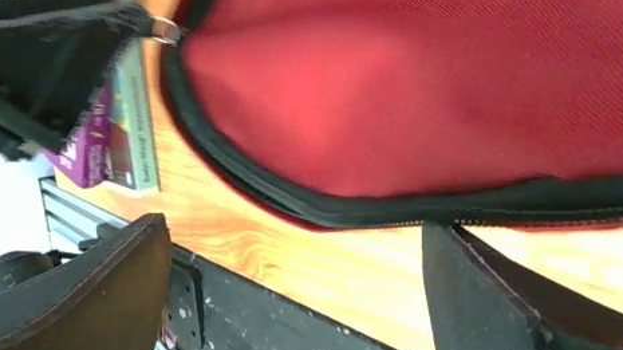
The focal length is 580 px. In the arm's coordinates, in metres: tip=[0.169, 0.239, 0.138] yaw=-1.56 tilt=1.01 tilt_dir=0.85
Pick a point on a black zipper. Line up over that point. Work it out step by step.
Black zipper: at (536, 196)
Where the gripper would land: (474, 167)
Offset right in the image ≈ 0.023 m
Offset up in the image ≈ -0.006 m
Image right, in the arm's axes = (cos(yaw), sin(yaw)) = (cos(-1.56), sin(-1.56)) = (0.011, -1.000)
Image up, in the arm's axes = (-sin(yaw), cos(yaw)) = (1.000, 0.011)
Move = offset right × image right + offset up × image up = 0.023 × (0.011, -1.000) + (-0.006) × (1.000, 0.011) = (-0.006, -0.023) m
Target = tip + move = (0.169, 0.239) + (-0.006, -0.023) = (0.163, 0.216) m
Distance to move = √((-0.006)² + (-0.023)²) = 0.024 m
Lined up to begin with (within 0.02 m)? 0.024 ≥ 0.02, so no
